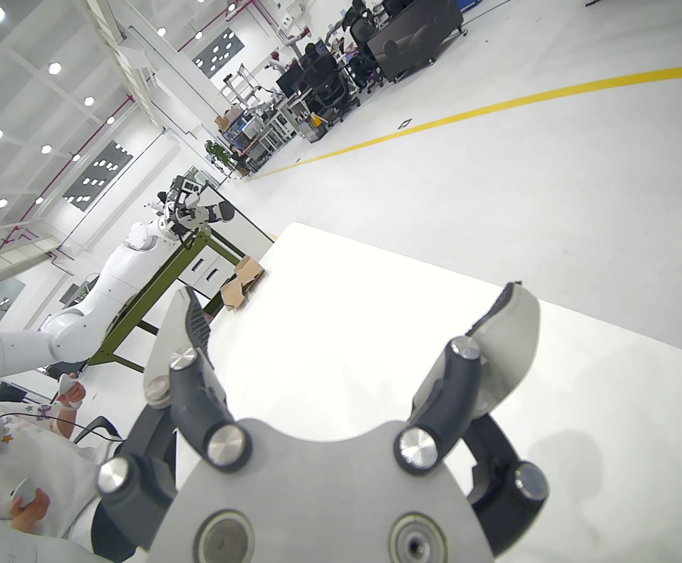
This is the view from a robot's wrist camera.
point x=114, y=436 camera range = 0.83 m
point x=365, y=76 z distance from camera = 3.46 m
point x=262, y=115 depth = 4.42 m
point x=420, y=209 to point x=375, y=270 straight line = 1.17 m
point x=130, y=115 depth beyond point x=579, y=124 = 3.90 m
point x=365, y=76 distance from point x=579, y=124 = 3.18 m
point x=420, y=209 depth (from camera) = 1.47 m
